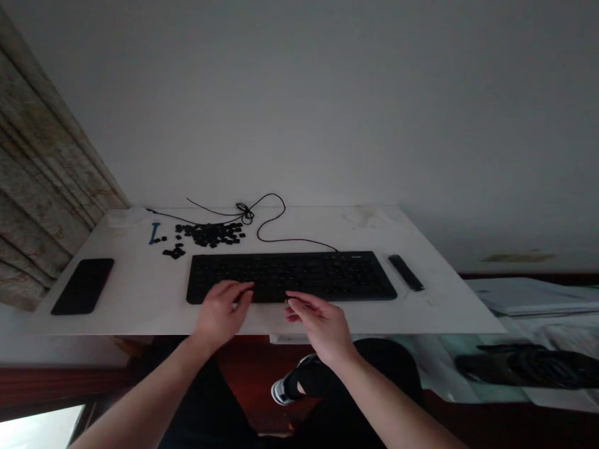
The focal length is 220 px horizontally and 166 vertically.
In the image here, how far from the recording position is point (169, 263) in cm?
44.0

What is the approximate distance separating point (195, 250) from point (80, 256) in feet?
0.92

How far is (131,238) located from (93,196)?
0.18 m

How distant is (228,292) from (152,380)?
18.0 centimetres

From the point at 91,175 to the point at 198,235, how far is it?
321 mm

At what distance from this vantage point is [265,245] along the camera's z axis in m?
0.55

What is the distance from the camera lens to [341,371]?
0.990 ft

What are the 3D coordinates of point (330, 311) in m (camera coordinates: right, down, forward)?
(0.044, 0.177, 0.352)

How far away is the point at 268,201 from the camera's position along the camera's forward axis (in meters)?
0.64

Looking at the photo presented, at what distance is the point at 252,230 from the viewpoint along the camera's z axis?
0.58 meters

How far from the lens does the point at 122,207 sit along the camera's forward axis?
0.53m

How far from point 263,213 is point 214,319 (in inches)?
15.32

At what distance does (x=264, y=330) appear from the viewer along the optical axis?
395 millimetres

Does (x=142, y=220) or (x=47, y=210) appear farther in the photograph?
(x=142, y=220)

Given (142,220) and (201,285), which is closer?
(201,285)

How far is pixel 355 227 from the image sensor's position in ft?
2.15

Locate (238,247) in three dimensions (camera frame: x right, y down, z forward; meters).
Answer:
(-0.150, 0.076, 0.529)

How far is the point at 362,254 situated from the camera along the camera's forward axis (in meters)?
0.56

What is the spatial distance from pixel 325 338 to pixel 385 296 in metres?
0.22

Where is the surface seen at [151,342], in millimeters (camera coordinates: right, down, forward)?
(-657, 716, 824)
